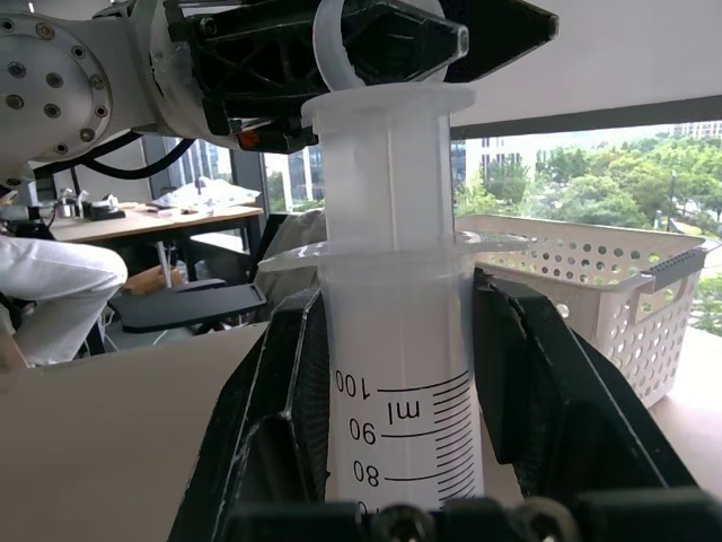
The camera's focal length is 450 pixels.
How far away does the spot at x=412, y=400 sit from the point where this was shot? approx. 9.4 cm
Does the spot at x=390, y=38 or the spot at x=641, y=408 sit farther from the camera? the spot at x=390, y=38
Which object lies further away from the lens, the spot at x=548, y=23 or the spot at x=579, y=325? the spot at x=579, y=325
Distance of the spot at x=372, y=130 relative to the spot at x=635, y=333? approx. 28.5 cm
